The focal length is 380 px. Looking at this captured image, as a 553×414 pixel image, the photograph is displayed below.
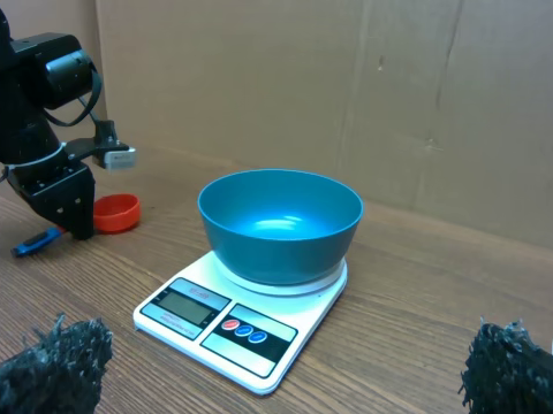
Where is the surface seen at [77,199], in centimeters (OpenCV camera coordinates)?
(-23.3, -0.9, 44.9)

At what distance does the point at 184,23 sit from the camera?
0.758m

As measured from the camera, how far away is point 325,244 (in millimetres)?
324

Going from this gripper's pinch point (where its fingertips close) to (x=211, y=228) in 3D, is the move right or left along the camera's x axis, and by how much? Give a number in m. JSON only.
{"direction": "left", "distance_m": 0.062}

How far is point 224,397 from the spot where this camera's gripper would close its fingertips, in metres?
0.229

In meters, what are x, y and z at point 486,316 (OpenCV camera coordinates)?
(0.223, 0.117, 0.384)

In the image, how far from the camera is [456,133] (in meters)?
0.547

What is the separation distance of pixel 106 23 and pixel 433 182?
812 millimetres

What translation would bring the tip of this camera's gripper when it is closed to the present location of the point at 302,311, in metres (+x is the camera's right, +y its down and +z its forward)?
(0.020, 0.062, 0.253)

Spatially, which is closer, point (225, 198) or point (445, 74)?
point (225, 198)

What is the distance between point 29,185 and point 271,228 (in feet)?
0.872

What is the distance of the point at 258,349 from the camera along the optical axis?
0.312 metres

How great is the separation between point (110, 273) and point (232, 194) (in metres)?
0.162

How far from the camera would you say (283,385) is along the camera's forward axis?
0.986ft

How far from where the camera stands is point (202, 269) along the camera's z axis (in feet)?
1.309

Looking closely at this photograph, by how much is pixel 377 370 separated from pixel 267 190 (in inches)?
9.17

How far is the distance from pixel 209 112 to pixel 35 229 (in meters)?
0.412

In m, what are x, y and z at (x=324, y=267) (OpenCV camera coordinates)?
(0.045, 0.056, 0.349)

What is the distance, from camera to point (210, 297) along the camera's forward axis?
364 millimetres

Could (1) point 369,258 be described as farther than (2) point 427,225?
No

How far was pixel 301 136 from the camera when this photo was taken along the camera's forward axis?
2.273ft

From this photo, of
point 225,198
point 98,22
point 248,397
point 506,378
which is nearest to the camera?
point 506,378

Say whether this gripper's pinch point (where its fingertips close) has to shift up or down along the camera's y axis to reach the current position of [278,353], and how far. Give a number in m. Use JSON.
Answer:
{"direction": "down", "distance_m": 0.086}

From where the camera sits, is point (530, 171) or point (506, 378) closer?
point (506, 378)

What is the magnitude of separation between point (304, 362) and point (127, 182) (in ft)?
1.584

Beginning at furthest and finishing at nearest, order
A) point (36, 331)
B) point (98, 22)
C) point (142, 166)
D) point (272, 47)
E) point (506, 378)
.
1. point (98, 22)
2. point (142, 166)
3. point (272, 47)
4. point (36, 331)
5. point (506, 378)

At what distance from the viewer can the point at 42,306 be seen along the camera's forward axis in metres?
0.373
